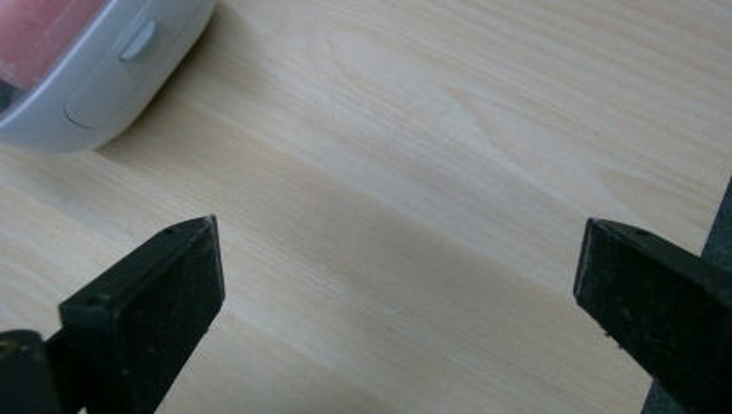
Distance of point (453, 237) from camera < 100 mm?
no
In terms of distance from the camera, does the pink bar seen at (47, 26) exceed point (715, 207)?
no
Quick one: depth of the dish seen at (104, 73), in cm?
15 cm, roughly.
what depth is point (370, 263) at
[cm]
It's about 18 cm away.
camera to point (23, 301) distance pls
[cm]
18 cm from the camera.
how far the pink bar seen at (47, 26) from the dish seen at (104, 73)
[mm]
Roughly 24 mm in a straight line.
